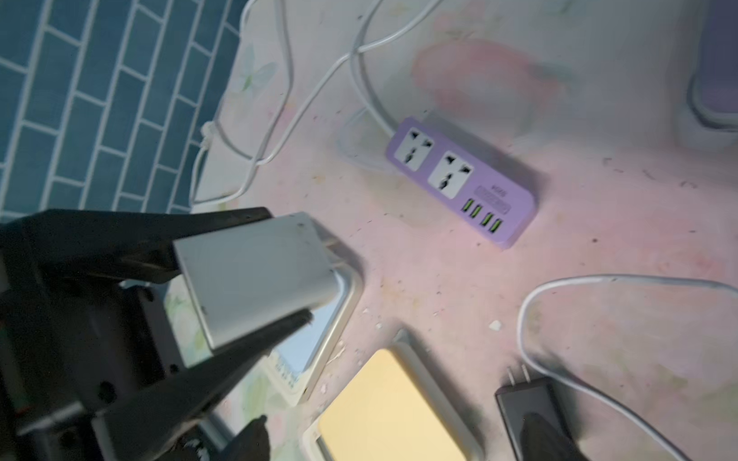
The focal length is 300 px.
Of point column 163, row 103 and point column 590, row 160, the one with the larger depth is point column 163, row 103.
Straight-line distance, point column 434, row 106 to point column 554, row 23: 5.0 inches.
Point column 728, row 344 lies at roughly 7.5 inches from the camera.
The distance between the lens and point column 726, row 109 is 7.4 inches.
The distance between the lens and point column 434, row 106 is 13.7 inches.
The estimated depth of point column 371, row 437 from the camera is 11.3 inches.
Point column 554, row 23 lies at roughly 11.5 inches from the camera.
